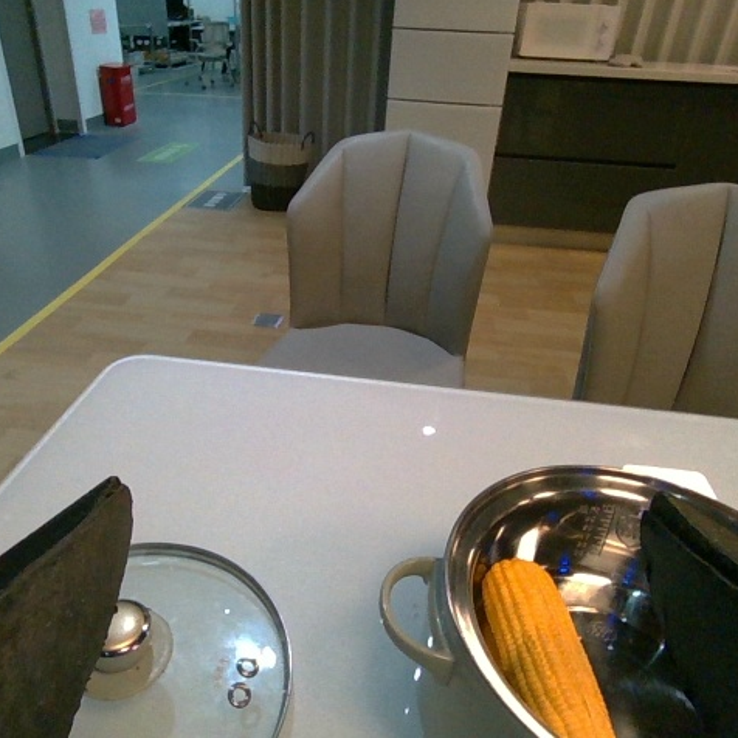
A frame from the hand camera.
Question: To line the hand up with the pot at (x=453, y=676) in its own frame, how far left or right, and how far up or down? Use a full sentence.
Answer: The sideways and vertical offset from the gripper's axis to the pot at (x=453, y=676) is 6.1 cm right and 24.5 cm down.

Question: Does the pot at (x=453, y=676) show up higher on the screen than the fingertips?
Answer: No.

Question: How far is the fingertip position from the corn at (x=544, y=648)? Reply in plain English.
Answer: Straight-line range from the fingertips to the corn at (x=544, y=648): 31.4 cm.

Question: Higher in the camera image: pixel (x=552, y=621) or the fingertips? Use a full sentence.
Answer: The fingertips are higher in the camera image.

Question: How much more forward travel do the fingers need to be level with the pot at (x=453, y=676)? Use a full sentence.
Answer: The forward distance from the fingertips along the gripper's axis to the pot at (x=453, y=676) is 13.4 cm.

